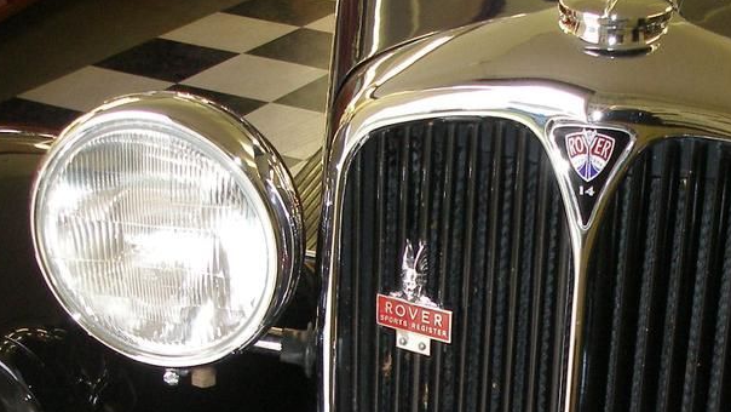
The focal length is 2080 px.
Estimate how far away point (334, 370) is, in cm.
163.9
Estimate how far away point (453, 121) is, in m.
1.507
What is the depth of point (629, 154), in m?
1.470
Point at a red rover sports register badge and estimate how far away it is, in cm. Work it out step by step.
Location: (413, 307)
Opposite edges: (406, 244), (420, 353)
Size in the image = √((420 − 406)² + (353 − 244)²) = 110 px
True size ≈ 8.4 cm
Depth = focal length × true size / size in the image = 2080 × 8.4 / 110 = 158.8 cm
